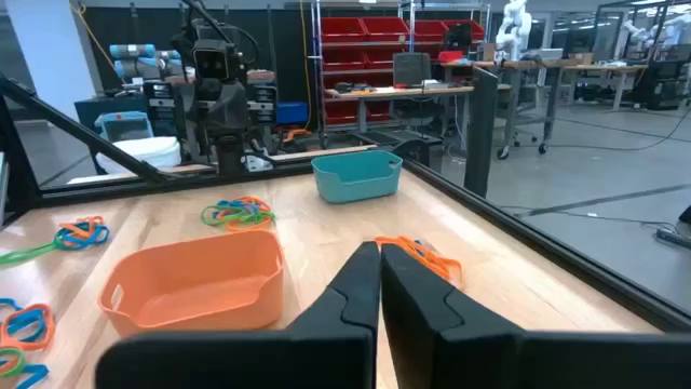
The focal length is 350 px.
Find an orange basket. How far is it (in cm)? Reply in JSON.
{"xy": [202, 284], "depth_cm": 38.3}
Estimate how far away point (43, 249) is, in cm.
48.4
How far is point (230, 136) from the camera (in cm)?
69.3
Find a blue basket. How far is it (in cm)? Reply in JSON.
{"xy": [356, 185], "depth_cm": 59.0}
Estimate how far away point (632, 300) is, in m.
0.337
